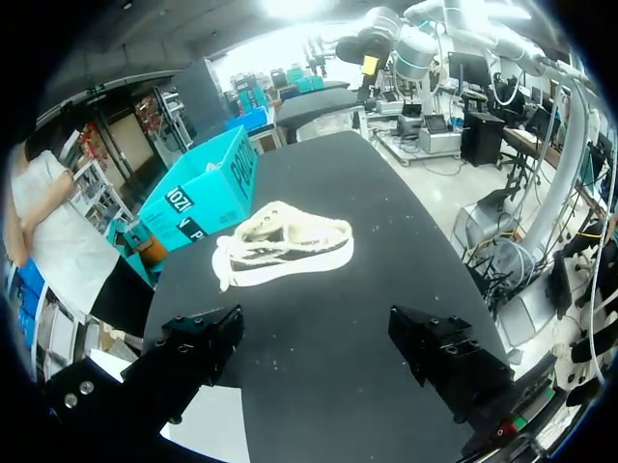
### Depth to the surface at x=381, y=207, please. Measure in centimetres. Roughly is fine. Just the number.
40

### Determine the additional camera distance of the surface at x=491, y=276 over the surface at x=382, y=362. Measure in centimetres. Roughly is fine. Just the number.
55

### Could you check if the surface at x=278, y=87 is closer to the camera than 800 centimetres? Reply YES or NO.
YES.

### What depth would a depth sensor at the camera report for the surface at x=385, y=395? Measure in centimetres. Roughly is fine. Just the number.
19

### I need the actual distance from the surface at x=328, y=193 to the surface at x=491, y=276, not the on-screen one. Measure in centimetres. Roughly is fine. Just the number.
98

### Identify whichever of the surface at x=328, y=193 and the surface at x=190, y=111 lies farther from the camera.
surface at x=190, y=111

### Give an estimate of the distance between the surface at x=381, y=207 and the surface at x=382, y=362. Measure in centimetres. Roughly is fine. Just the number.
29

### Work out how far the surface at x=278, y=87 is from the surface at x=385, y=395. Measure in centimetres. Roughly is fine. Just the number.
585

